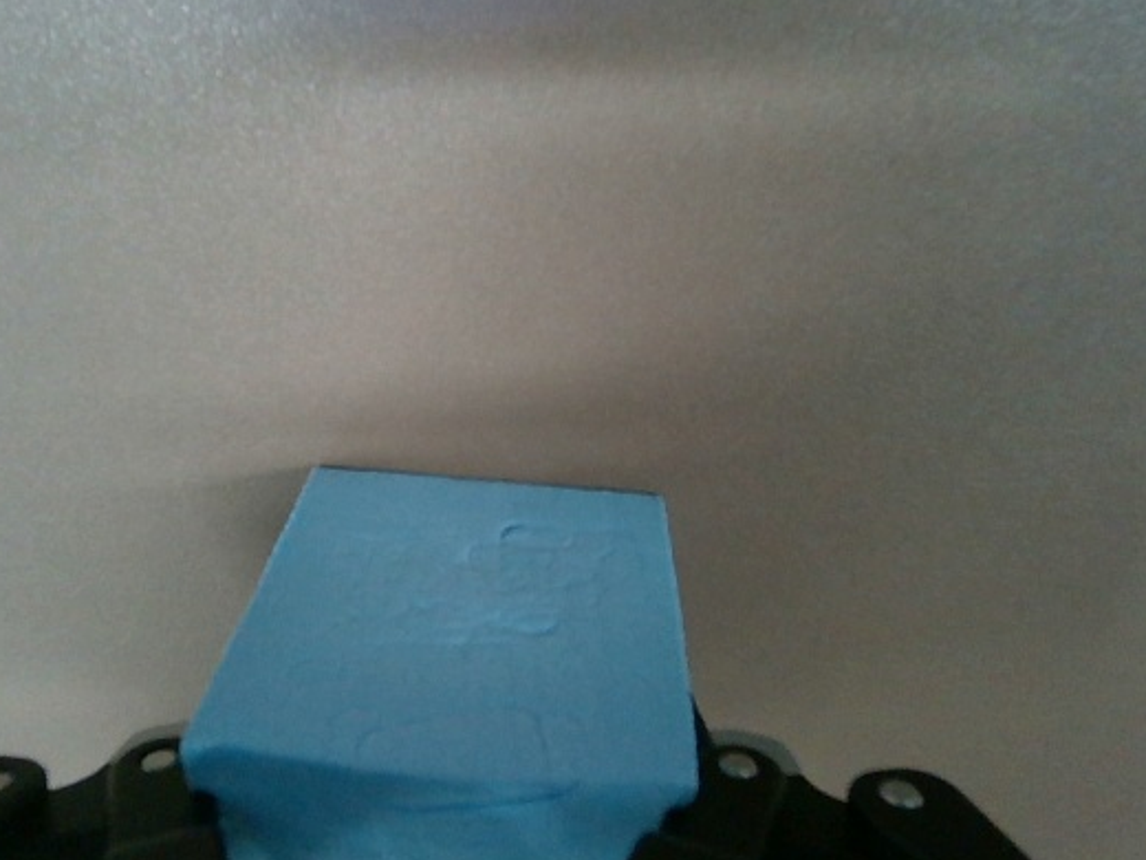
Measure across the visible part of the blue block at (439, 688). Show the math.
True span ≈ 6.3 cm
Endpoints: (208, 688), (688, 688)
Span in the image = 688 - 208 = 480 px
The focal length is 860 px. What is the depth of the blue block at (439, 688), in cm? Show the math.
Distance = focal length × true span / span in the image = 860 × 6.3 / 480 = 11.3 cm
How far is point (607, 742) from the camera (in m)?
0.108
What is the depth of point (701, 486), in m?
0.144
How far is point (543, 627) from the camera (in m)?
0.122
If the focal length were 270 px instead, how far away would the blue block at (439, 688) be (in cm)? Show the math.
Distance = focal length × true span / span in the image = 270 × 6.3 / 480 = 3.5 cm
